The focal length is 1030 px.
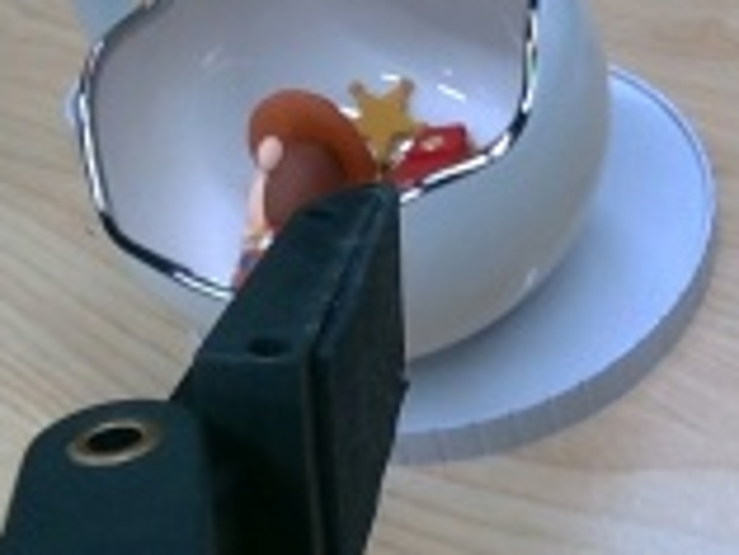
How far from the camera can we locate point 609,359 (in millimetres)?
267

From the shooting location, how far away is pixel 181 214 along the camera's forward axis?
0.299 m

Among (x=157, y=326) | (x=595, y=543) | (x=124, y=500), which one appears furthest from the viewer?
(x=157, y=326)

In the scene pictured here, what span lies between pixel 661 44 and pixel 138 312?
0.208 meters

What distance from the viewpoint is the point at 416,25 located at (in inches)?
12.62

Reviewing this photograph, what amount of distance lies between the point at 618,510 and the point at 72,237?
0.218 meters

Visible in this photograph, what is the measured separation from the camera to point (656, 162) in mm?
312

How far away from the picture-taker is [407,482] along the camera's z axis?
10.84 inches

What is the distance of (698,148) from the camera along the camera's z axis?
31.0 cm

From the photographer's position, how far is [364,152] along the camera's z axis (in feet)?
1.019

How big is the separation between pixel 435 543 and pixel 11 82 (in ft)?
0.973

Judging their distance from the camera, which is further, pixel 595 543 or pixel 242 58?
pixel 242 58

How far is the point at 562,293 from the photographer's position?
0.287 meters

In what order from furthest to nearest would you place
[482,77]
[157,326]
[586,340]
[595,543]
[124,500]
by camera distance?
[157,326], [482,77], [586,340], [595,543], [124,500]

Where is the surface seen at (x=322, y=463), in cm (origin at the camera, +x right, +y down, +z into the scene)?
(-0.3, 1.3, 7.6)

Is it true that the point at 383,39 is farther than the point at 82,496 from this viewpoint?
Yes

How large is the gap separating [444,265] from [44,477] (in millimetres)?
167

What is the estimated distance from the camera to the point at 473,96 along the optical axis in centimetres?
32.0

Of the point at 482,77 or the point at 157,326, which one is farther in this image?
the point at 157,326

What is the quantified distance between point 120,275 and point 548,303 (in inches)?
5.95

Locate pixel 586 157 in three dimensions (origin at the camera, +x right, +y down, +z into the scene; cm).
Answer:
(5.2, -2.9, 24.0)

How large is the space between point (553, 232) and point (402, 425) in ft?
0.217

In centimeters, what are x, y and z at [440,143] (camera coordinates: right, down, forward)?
(2.2, -4.1, 31.0)
